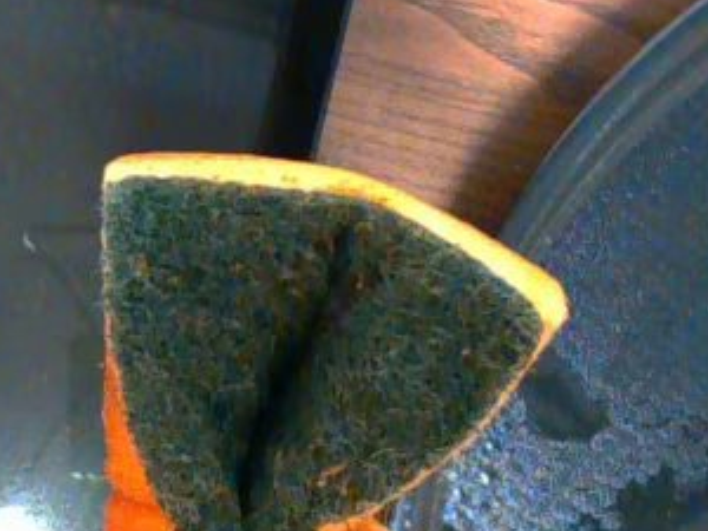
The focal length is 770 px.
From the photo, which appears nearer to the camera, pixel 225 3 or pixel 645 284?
pixel 225 3

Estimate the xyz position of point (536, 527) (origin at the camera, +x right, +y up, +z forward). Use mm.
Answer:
(46, -67, 203)

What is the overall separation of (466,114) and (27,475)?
0.457 feet

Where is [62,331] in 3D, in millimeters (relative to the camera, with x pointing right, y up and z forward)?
(-69, -16, 174)

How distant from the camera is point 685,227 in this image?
20.8 cm

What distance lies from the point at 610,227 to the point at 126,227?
14.7 centimetres

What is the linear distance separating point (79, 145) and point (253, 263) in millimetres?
105

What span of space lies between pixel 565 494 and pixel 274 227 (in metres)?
0.147

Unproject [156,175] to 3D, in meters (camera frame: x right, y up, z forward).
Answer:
(-0.023, 0.010, 0.086)

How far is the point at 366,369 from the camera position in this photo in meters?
0.088

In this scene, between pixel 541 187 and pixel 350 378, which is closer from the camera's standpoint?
pixel 350 378

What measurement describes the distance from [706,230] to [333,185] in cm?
15.1

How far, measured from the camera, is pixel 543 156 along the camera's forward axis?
202 millimetres

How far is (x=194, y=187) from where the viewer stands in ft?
0.282

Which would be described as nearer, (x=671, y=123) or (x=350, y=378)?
(x=350, y=378)

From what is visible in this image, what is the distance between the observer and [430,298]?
8.8cm

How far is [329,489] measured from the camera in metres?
0.086

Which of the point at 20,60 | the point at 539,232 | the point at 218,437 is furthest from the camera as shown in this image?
the point at 539,232

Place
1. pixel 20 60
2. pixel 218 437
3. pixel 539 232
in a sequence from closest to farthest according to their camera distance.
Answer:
pixel 218 437 < pixel 20 60 < pixel 539 232

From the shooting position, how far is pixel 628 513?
0.683ft

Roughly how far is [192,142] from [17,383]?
7.1 cm

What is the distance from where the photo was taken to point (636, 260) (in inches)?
8.08

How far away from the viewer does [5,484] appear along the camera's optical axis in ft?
0.566
